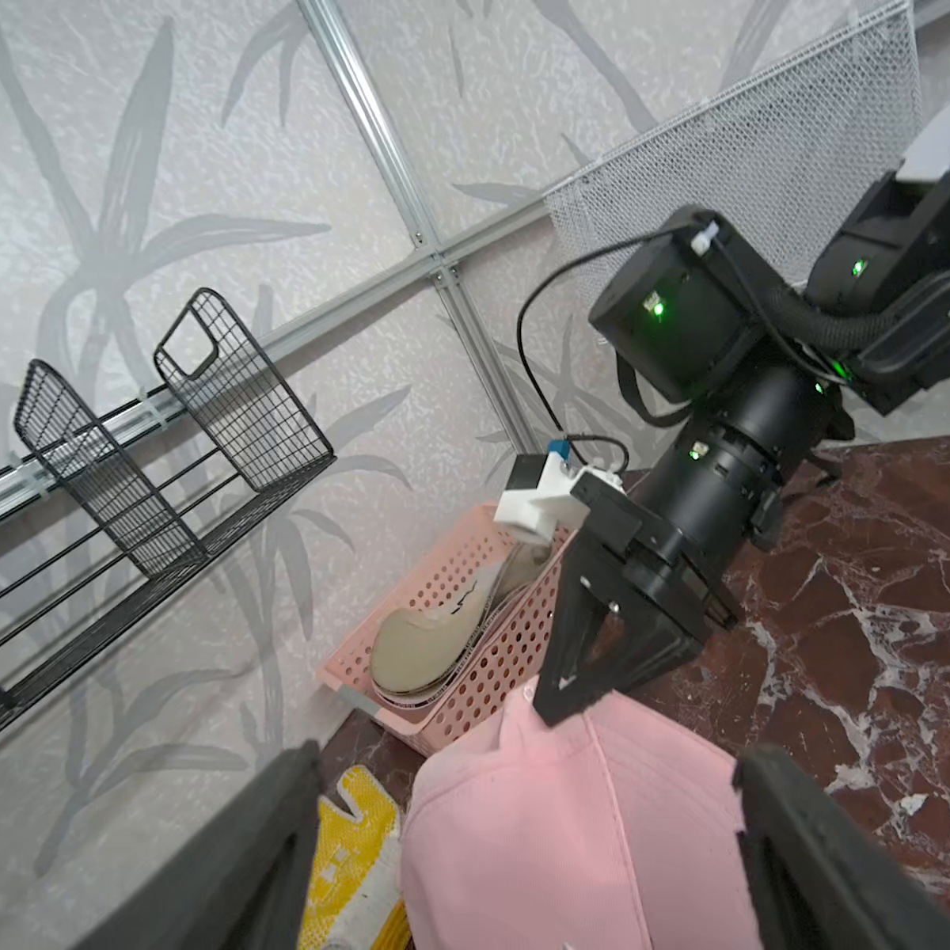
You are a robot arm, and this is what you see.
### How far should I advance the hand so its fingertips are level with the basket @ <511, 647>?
About 334 mm

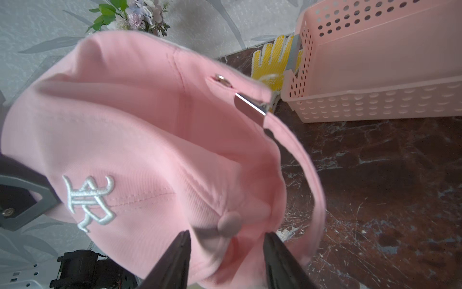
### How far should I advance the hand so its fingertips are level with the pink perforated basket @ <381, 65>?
About 241 mm

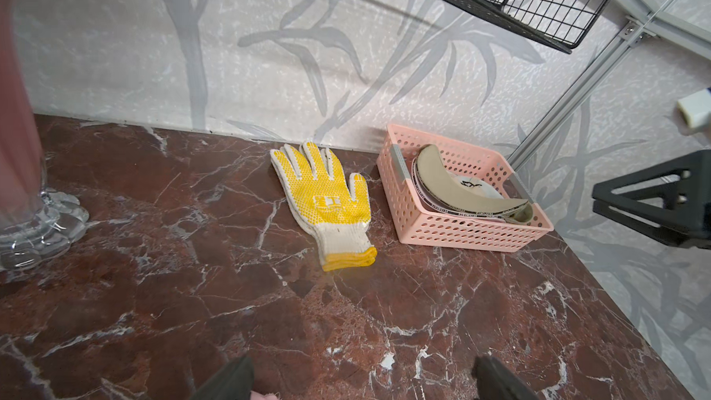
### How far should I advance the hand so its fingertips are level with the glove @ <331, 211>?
About 298 mm

